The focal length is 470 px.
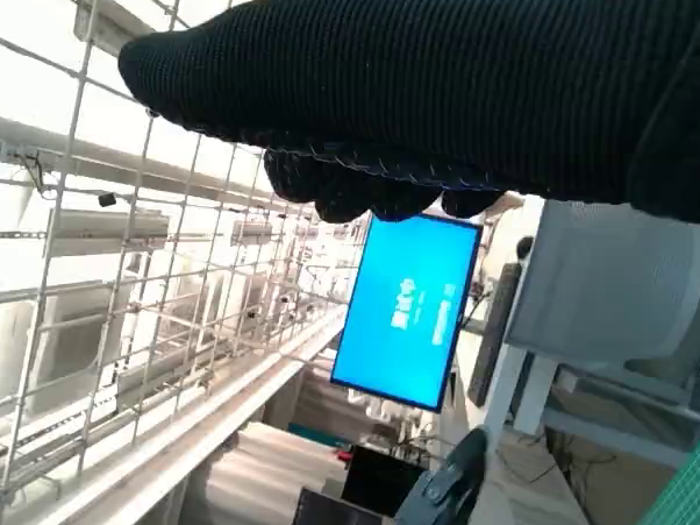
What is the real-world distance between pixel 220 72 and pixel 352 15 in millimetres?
21

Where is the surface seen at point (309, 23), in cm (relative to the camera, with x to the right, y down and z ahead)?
(-0.5, -3.2, 6.2)

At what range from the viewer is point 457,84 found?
2.27 inches

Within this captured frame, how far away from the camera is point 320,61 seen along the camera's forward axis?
0.062 m

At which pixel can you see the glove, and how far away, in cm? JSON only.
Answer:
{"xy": [438, 91], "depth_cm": 5.8}

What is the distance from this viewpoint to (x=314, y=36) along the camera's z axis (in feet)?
0.203

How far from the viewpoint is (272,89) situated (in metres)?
0.066

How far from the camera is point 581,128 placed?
0.176 feet

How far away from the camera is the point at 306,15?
6.3 cm

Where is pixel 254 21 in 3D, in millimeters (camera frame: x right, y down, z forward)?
(-14, -34, 66)

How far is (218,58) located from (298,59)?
1.4cm

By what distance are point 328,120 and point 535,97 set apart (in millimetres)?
26

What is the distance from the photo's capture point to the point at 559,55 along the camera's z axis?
0.053 m

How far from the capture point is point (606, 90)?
5.2cm
